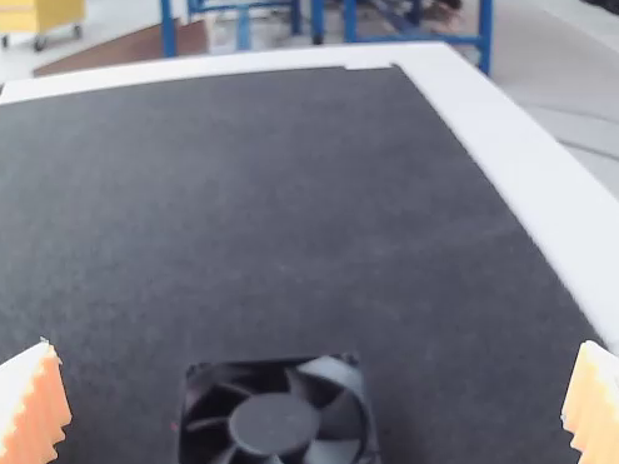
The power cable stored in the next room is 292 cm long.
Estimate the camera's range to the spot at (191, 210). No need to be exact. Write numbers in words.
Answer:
Five hundred eighty-three millimetres.
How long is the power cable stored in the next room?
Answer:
292 cm
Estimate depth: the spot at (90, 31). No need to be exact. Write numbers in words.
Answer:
Four thousand five hundred seven millimetres.
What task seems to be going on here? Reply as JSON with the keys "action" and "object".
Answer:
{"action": "approaching, likely to pick up", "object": "black cooling fan"}
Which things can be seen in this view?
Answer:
A black cooling fan, a dark surface with a white border, ridged orange gripper fingers, blue metal framework and something yellow on wheels.
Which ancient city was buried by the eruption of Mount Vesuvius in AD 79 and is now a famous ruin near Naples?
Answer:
Pompeii
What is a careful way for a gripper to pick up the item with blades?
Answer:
Grip its outer frame, not the blades
